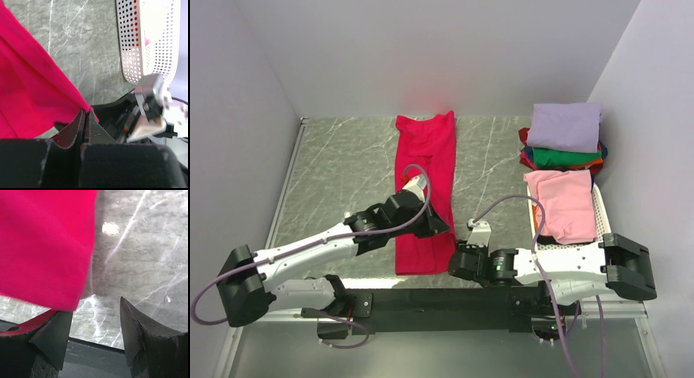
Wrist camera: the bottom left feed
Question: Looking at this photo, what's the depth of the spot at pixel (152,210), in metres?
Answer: Maybe 0.160 metres.

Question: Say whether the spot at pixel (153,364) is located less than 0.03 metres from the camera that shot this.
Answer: nope

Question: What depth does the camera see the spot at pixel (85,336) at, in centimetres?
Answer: Roughly 20.3 centimetres.

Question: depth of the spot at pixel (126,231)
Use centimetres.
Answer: Estimated at 17.0 centimetres.

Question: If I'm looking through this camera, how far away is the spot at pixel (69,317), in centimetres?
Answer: That's 13.4 centimetres.

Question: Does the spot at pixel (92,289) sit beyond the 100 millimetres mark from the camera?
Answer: yep

